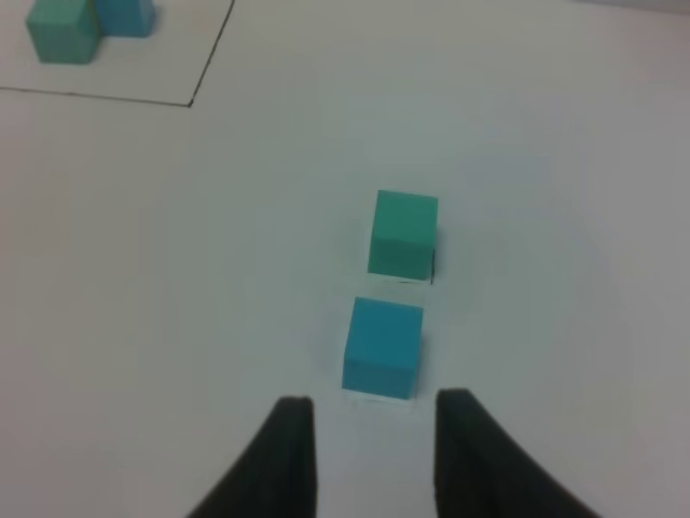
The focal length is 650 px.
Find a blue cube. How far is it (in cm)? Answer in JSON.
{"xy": [384, 346], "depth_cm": 36.4}
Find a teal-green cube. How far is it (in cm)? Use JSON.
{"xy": [404, 232], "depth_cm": 41.4}
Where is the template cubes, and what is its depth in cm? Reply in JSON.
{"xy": [68, 30], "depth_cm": 55.0}
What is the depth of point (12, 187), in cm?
47.7
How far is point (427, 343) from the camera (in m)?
0.413
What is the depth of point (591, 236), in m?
0.476
